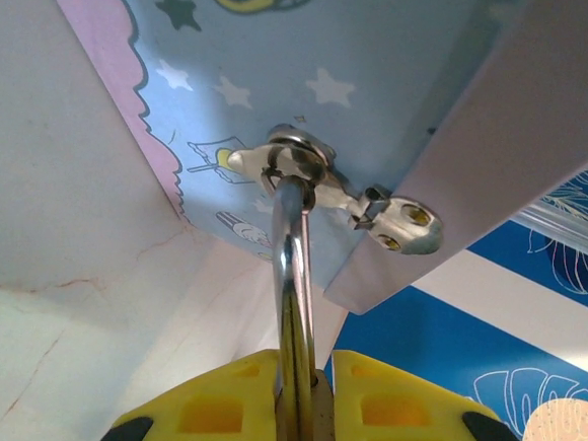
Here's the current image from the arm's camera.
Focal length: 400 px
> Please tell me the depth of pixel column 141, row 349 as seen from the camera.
about 17.2 cm
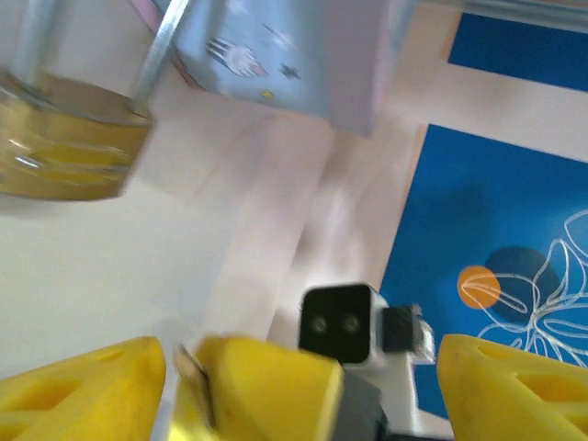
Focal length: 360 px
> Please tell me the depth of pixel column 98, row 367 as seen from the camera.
about 7.5 cm
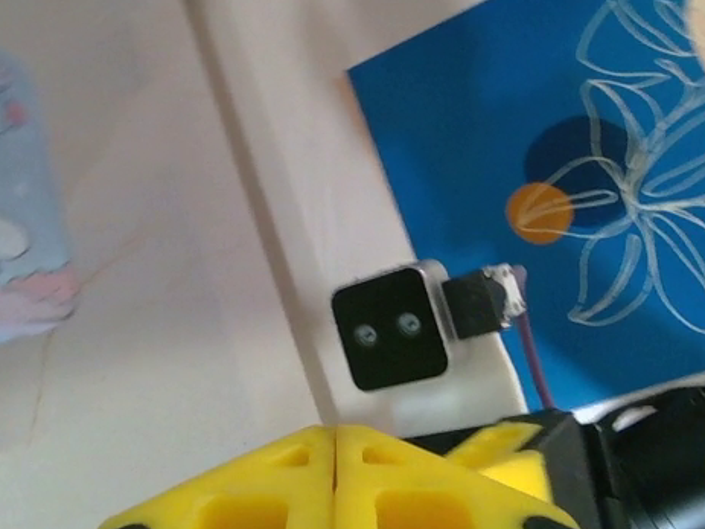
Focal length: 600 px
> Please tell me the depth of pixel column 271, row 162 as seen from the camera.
about 69.6 cm
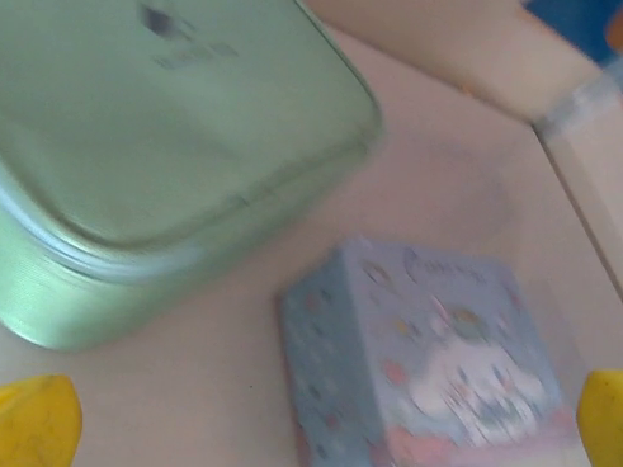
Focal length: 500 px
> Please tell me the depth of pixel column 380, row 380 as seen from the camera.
about 24.5 cm
